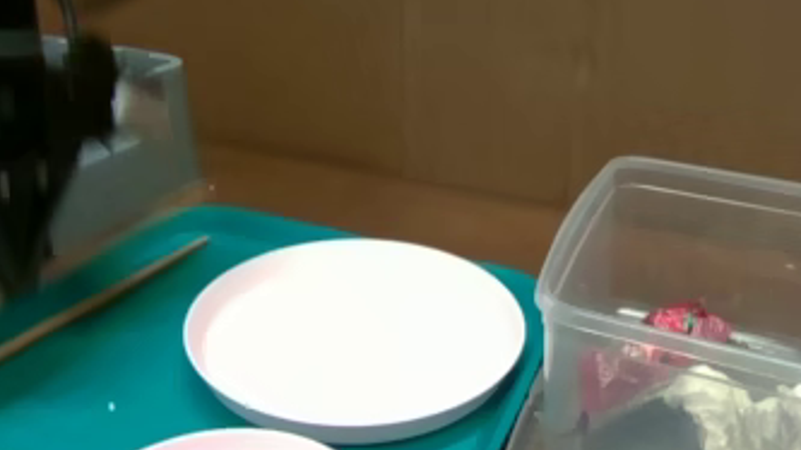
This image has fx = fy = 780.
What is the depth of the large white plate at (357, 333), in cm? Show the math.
True size: about 17.8 cm
Edges: (186, 340), (523, 340)
Size in the image = 523 - 186 = 337 px
Depth = focal length * true size / size in the image = 780 * 17.8 / 337 = 41.2 cm
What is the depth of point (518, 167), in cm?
65.0
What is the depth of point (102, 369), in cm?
41.3
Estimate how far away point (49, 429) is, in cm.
36.9
